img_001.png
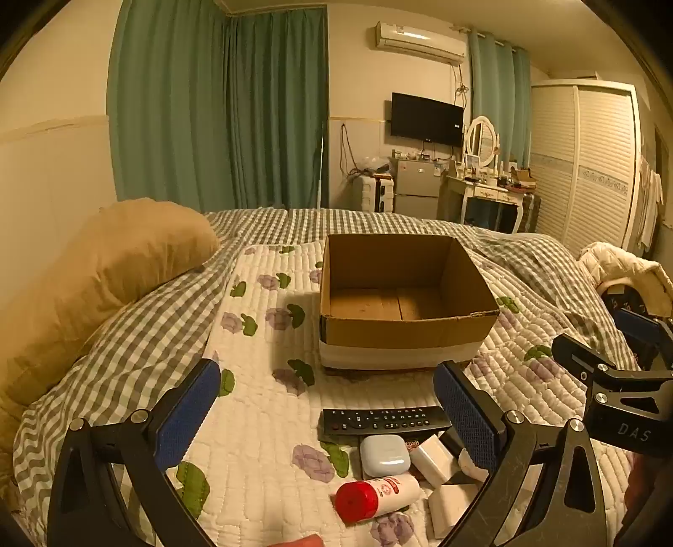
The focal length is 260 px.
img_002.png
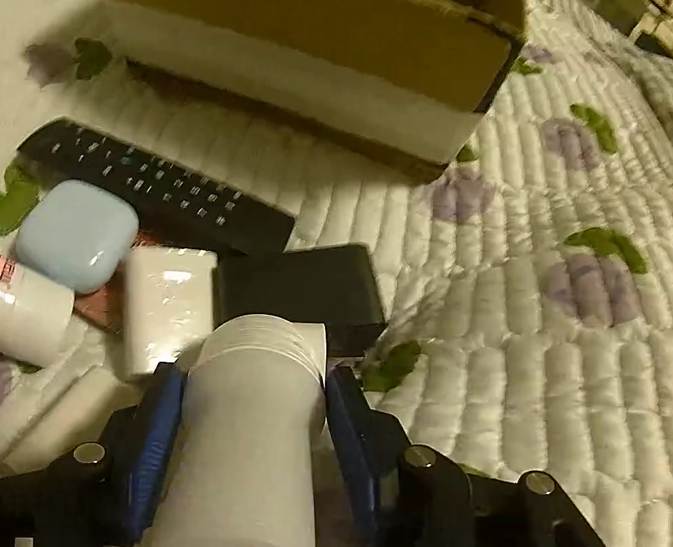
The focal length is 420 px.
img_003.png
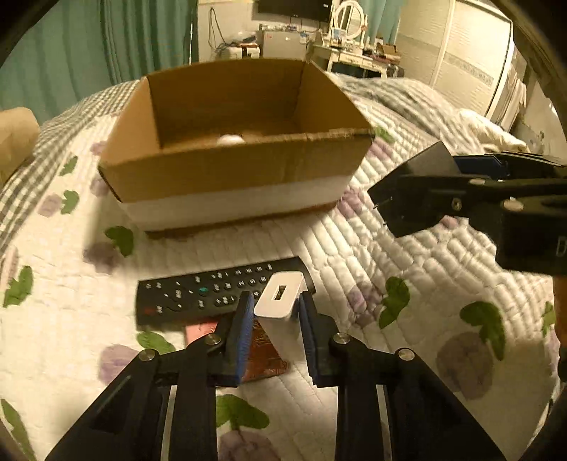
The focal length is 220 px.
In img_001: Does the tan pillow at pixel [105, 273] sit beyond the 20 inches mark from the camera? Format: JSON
{"result": false}
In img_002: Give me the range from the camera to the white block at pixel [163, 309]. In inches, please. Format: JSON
{"result_in": 5.9}
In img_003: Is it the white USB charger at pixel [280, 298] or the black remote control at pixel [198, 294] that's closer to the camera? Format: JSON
{"result": "white USB charger"}
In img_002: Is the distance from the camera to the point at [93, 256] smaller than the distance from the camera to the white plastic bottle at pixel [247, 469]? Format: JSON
{"result": false}
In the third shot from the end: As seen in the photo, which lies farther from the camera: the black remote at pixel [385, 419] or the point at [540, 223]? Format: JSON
{"result": "point at [540, 223]"}
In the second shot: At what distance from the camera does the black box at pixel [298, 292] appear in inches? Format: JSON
{"result_in": 6.5}
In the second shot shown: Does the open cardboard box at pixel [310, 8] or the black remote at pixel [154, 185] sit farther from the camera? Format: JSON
{"result": "black remote"}
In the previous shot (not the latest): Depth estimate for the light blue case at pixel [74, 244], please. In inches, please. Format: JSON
{"result_in": 5.8}
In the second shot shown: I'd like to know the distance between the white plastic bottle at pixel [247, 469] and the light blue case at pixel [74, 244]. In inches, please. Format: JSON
{"result_in": 4.9}
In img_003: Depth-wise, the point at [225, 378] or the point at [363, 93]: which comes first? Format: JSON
{"result": "point at [225, 378]"}
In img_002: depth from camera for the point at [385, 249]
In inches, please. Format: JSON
{"result_in": 8.6}
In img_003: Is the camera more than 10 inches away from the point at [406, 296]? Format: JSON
{"result": false}
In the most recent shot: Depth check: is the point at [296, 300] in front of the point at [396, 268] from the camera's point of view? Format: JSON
{"result": true}
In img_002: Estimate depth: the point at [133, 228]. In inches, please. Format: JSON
{"result_in": 6.6}
